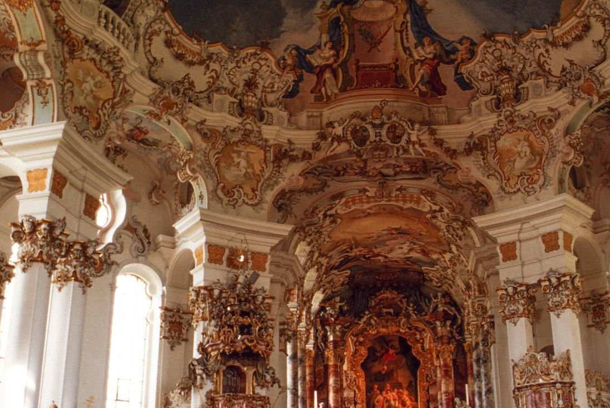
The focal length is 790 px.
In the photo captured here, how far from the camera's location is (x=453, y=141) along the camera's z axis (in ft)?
63.3

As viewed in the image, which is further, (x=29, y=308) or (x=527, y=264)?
(x=527, y=264)

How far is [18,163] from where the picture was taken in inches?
581

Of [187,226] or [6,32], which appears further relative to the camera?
[187,226]

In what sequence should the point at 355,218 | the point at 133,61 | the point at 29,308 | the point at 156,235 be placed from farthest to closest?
the point at 355,218, the point at 156,235, the point at 133,61, the point at 29,308

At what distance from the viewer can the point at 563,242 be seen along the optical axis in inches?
691

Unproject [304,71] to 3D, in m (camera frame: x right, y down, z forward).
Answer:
(0.01, -3.22, 19.56)

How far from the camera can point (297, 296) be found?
23600 mm

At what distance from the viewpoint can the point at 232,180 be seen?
745 inches

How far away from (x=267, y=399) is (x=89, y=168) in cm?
628

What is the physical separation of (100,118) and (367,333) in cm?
2172

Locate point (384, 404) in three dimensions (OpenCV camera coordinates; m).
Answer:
(3.55, 8.96, 34.83)

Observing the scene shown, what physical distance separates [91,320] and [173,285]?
2.56m

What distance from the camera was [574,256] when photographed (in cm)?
1789

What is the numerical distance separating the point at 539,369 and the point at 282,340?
7.50 metres

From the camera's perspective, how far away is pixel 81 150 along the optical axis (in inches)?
580

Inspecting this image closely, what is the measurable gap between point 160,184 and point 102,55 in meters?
5.60

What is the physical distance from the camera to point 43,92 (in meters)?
14.5

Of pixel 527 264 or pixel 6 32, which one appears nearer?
pixel 6 32

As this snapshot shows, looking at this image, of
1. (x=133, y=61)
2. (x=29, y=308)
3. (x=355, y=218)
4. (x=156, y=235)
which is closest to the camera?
(x=29, y=308)

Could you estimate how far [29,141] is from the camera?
1432cm

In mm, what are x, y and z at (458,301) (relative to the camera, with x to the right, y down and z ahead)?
(6266, 3972, 31812)

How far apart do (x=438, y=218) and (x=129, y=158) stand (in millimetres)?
9180
